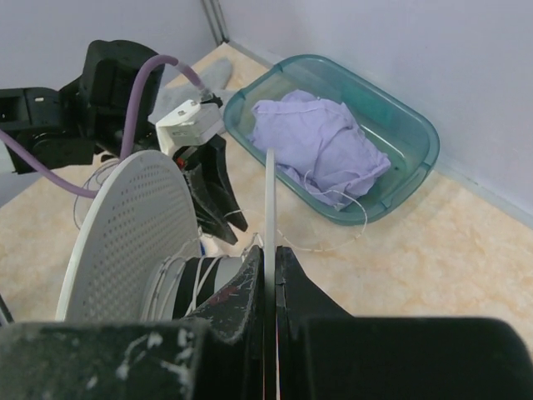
width of the purple cloth seen at 307,128 in scene (cm): 16.1
the purple cloth seen at 307,128 camera distance (cm): 61.4
